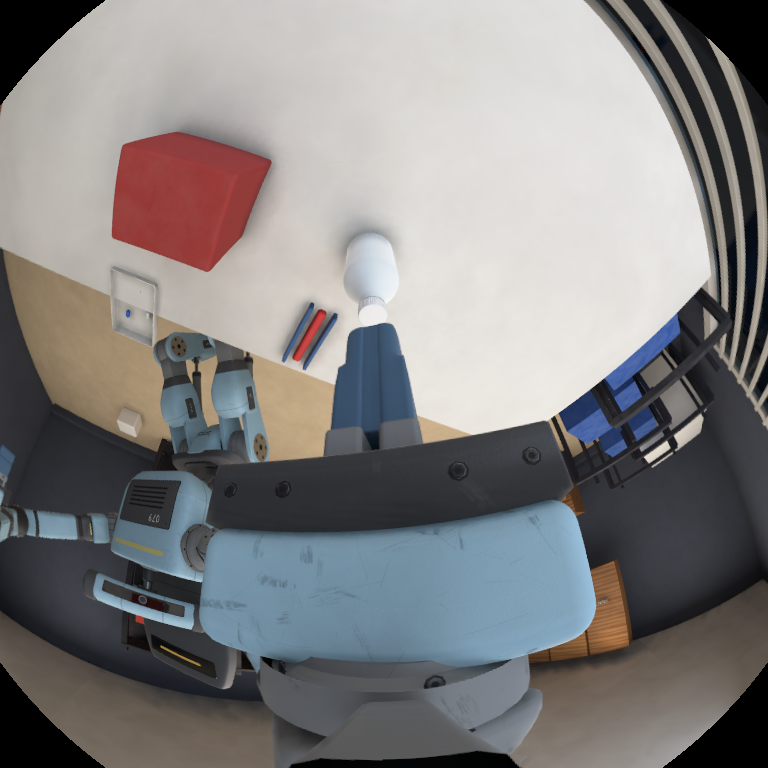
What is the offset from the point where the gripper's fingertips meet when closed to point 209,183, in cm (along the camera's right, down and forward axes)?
(-18.8, -20.5, 8.4)

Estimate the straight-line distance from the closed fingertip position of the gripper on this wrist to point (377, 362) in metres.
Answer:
0.031

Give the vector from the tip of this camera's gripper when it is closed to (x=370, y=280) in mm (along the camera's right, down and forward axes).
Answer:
(-14, -110, 191)

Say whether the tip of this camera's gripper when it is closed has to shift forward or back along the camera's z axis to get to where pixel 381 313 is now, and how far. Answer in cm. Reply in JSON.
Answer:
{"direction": "forward", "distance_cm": 17.3}

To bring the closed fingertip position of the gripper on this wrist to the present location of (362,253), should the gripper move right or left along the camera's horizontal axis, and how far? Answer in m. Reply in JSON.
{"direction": "left", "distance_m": 0.026}

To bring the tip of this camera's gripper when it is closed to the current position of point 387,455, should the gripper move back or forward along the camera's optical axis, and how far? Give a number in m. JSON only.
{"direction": "back", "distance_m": 0.063}

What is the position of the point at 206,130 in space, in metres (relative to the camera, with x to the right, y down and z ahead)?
(-0.256, -0.366, 0.237)

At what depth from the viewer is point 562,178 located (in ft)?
1.042

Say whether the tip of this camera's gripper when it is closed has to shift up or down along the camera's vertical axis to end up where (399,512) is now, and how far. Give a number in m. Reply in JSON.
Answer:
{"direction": "down", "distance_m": 0.040}

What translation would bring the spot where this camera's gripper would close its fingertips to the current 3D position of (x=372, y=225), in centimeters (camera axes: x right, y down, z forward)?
(-1.6, -23.2, 26.3)

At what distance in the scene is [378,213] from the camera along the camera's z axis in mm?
379

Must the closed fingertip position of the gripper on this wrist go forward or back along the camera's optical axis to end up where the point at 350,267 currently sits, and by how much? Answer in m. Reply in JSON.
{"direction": "forward", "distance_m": 0.207}

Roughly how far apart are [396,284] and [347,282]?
6.3 cm

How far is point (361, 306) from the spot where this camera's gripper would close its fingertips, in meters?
0.185

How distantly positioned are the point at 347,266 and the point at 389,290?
0.222 ft

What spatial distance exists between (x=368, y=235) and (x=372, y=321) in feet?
0.579

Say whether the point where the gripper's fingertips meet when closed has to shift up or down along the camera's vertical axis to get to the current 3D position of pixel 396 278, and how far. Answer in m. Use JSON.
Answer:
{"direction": "up", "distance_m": 0.122}

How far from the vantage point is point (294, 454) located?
262.4cm

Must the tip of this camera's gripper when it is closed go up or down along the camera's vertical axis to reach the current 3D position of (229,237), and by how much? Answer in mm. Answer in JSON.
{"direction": "up", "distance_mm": 188}

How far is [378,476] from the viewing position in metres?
0.064
